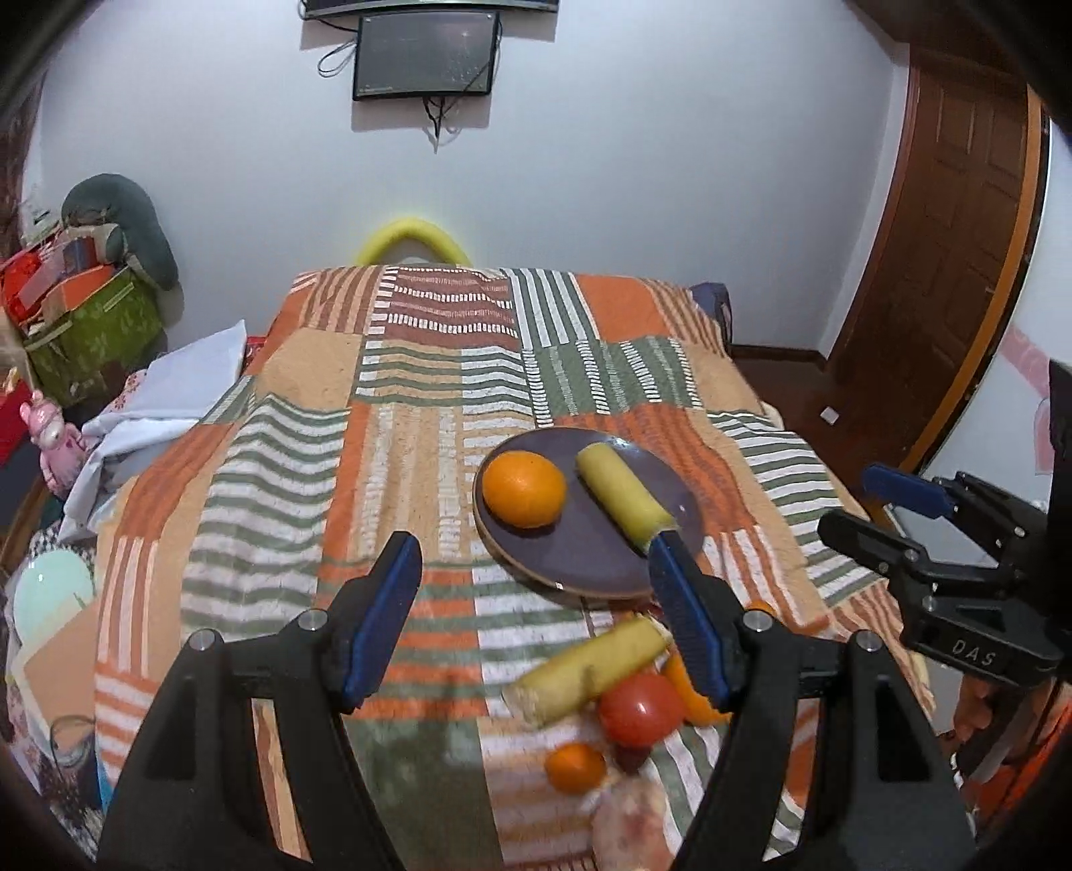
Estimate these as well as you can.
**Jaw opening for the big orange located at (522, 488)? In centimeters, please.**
Edge to edge, the big orange located at (522, 488) spans 6.2 cm.

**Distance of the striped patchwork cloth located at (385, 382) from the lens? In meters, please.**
The camera sees the striped patchwork cloth located at (385, 382) at a depth of 0.424 m.

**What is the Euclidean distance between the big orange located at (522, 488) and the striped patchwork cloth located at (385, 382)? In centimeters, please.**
The striped patchwork cloth located at (385, 382) lies at a distance from the big orange located at (522, 488) of about 22.5 cm.

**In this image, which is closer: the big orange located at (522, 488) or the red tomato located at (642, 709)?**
Of the big orange located at (522, 488) and the red tomato located at (642, 709), the lower depth value goes to the red tomato.

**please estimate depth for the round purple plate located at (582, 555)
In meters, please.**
Looking through the camera, the round purple plate located at (582, 555) is about 0.299 m away.

